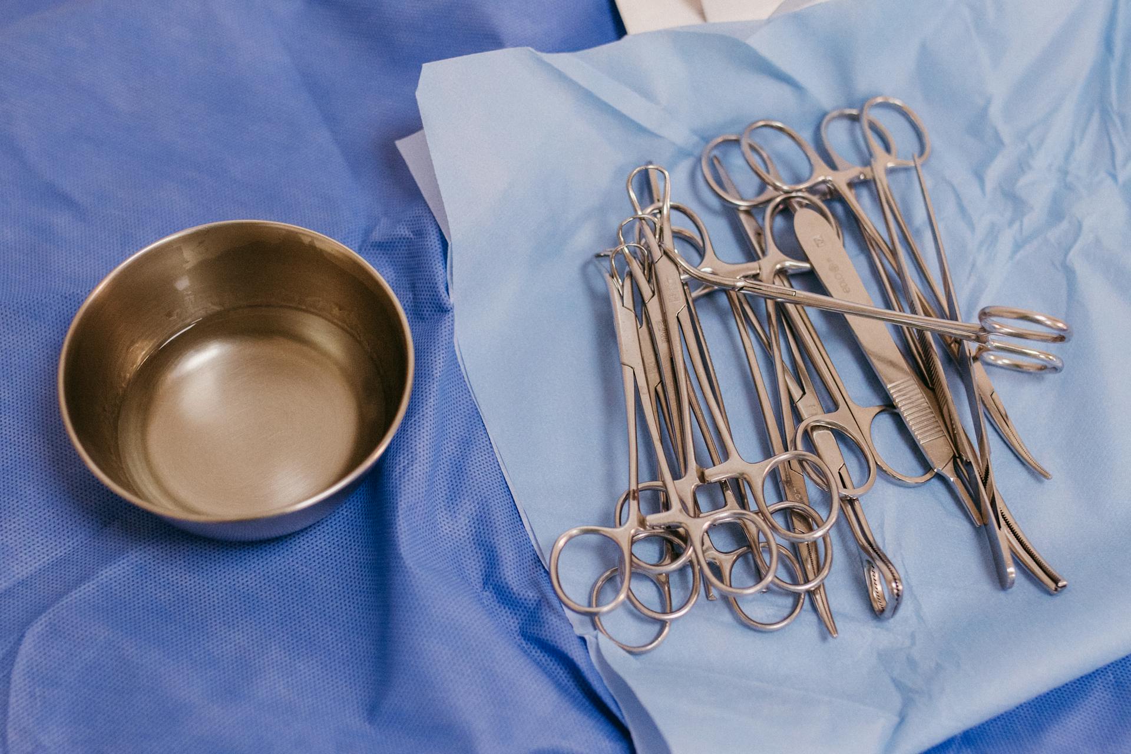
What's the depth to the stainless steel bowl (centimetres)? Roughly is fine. 45 centimeters
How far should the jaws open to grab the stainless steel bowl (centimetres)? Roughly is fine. 12 centimeters
